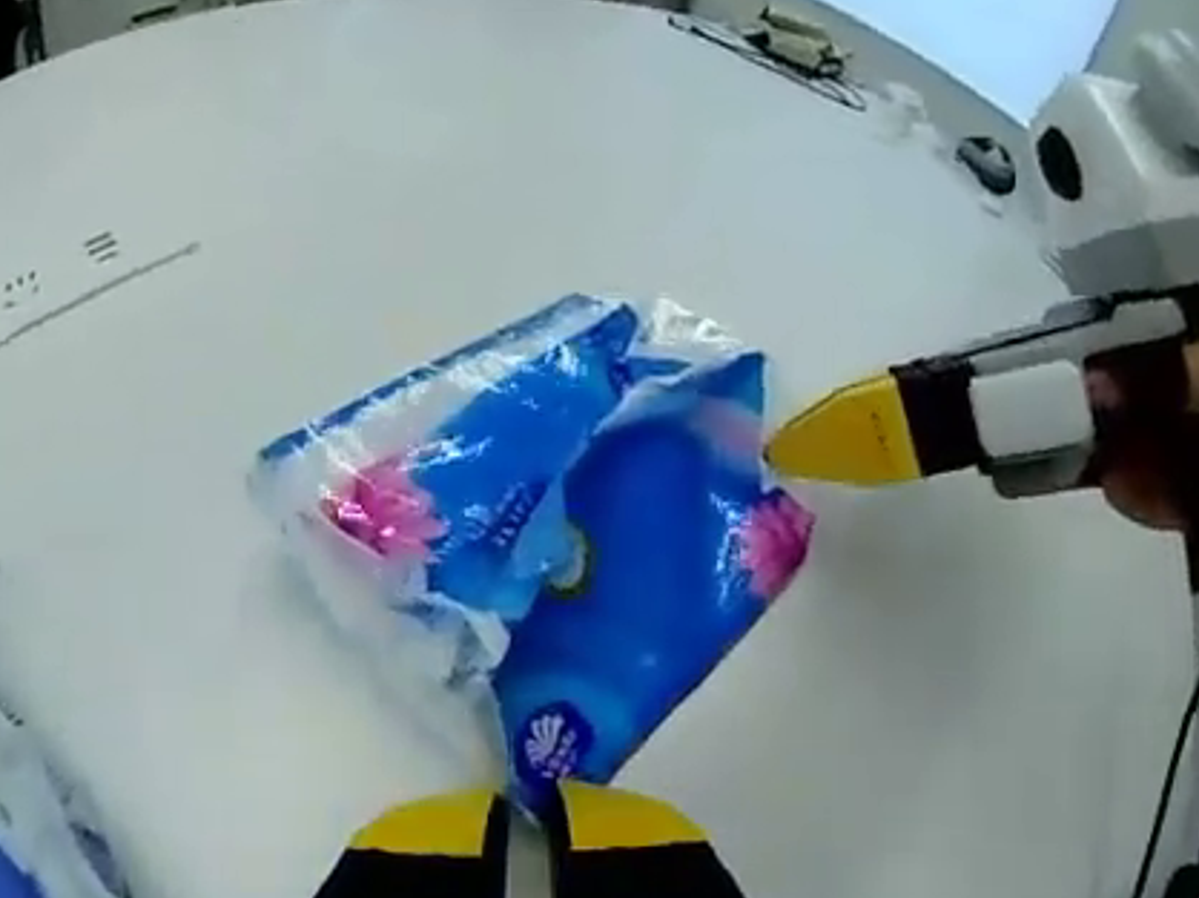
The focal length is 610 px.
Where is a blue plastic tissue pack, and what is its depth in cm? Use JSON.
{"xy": [546, 526], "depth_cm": 13.9}
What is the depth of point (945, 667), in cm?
17.4
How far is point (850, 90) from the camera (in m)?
0.890
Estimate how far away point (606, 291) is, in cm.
23.8
